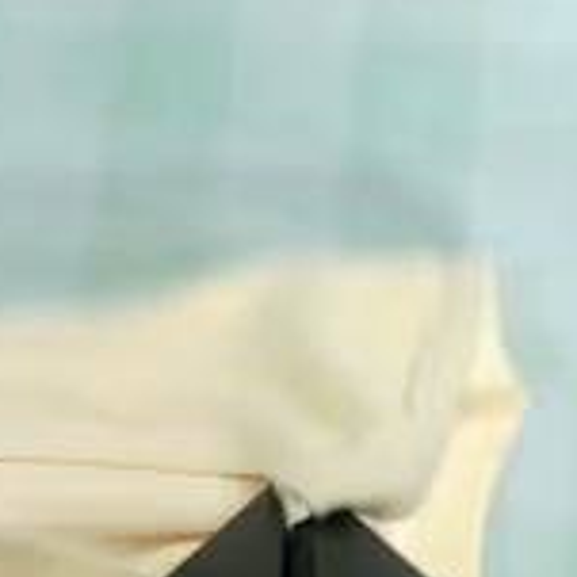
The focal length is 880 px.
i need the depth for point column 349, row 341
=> around 10 inches
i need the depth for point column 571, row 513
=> around 10 inches
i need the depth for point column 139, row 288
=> around 11 inches
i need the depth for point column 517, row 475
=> around 10 inches
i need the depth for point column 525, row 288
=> around 10 inches
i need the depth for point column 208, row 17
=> around 11 inches
